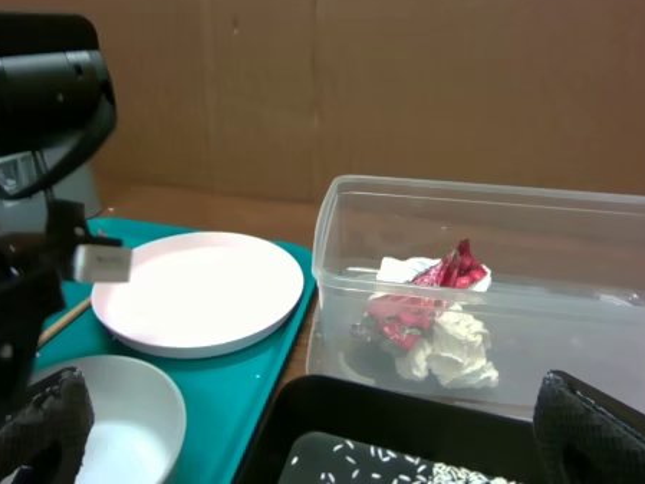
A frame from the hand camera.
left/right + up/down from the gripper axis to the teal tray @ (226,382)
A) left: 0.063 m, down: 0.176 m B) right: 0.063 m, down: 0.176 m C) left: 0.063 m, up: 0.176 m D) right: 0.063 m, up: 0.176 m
A)
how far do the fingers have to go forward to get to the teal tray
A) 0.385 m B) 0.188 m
B)
